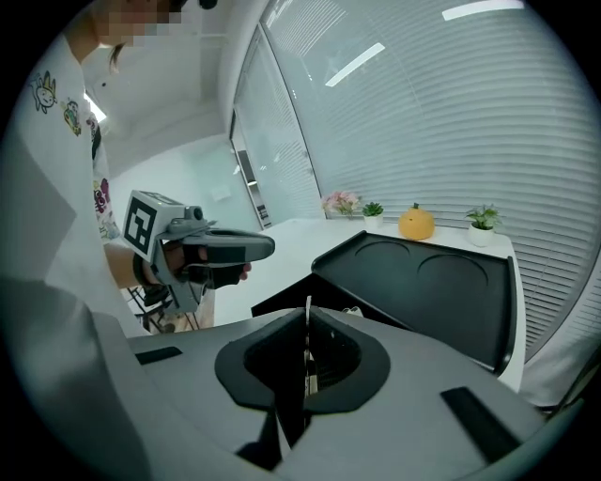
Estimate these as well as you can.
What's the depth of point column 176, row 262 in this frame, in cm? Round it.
13 centimeters.
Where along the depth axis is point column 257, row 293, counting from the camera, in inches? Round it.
Approximately 13 inches.
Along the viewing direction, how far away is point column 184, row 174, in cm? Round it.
Approximately 194 centimeters.
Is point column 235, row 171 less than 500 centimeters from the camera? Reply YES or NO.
YES
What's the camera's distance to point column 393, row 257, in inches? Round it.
Point column 393, row 257 sits about 7 inches away.
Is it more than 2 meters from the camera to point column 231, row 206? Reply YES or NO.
YES
